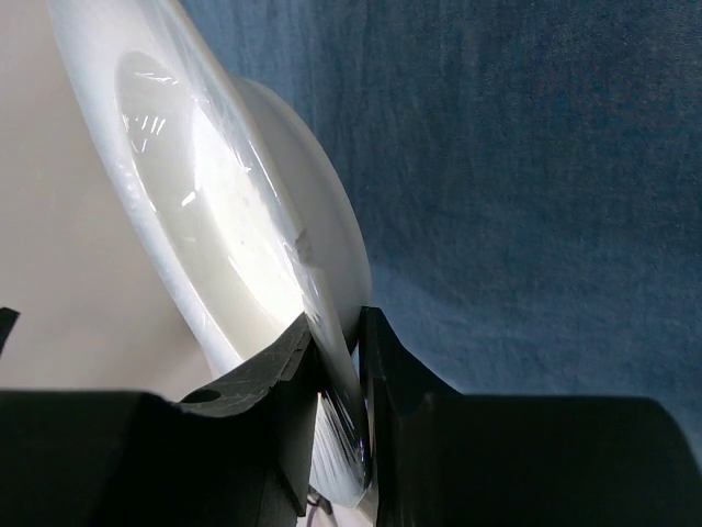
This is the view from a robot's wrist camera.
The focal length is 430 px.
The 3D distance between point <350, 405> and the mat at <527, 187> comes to 100 millimeters.
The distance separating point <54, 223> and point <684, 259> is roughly 708 millimeters.
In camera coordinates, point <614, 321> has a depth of 150 millimeters.
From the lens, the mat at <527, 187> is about 157 millimeters away.
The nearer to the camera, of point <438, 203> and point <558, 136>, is point <558, 136>.
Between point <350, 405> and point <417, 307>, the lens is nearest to point <350, 405>.
